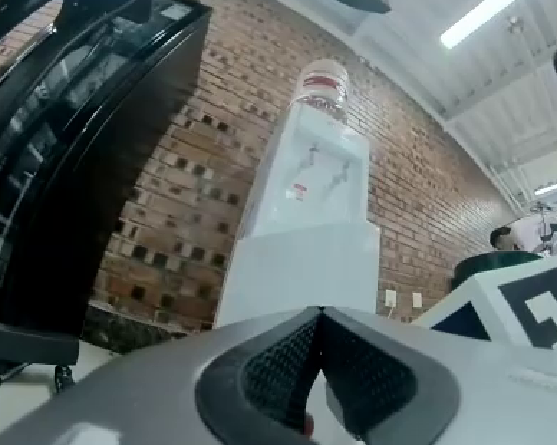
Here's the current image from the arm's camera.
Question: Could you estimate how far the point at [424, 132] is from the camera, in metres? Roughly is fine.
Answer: 1.7 m

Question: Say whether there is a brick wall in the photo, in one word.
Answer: Yes

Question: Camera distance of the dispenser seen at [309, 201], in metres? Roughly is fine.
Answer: 0.5 m

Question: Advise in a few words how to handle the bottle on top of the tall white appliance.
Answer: Keep it upright, grip firmly.

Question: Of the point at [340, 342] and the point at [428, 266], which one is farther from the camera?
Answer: The point at [428, 266]

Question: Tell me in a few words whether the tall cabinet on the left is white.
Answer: No, it's black.

